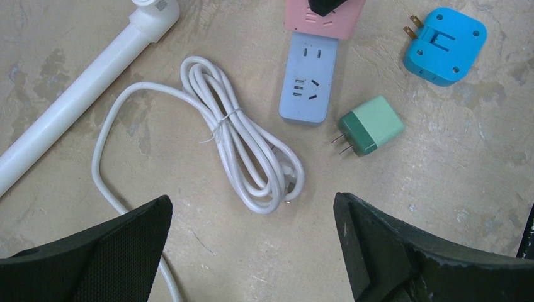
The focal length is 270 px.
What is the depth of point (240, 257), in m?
0.27
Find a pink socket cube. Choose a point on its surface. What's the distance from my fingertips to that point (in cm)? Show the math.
Where the fingertips would meet: pixel (256, 197), depth: about 14.8 cm
Pink socket cube: pixel (334, 26), depth: about 21.9 cm
Ahead = object depth - fingertip depth = 21.9 - 14.8 = 7.1 cm
Right of the fingertips: about 6.0 cm
Down from the fingertips: about -12.7 cm
Distance = sqrt(ahead^2 + right^2 + down^2) = sqrt(7.1^2 + 6.0^2 + (-12.7)^2) = 15.7 cm
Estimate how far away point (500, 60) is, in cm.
26.1
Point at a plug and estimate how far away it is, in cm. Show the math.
Pixel: (449, 37)
Opposite edges: (405, 26), (473, 61)
Span in pixels = sqrt((473 - 405)^2 + (61 - 26)^2) = 76 px
Actual span: about 7.0 cm
Depth = focal length * actual span / span in pixels = 270 * 7.0 / 76 = 24.9 cm
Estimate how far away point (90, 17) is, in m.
0.31
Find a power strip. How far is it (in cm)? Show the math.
Pixel: (310, 65)
Opposite edges: (285, 76), (331, 83)
Span in pixels = sqrt((331 - 285)^2 + (83 - 76)^2) = 47 px
Actual span: about 4.3 cm
Depth = focal length * actual span / span in pixels = 270 * 4.3 / 47 = 24.7 cm
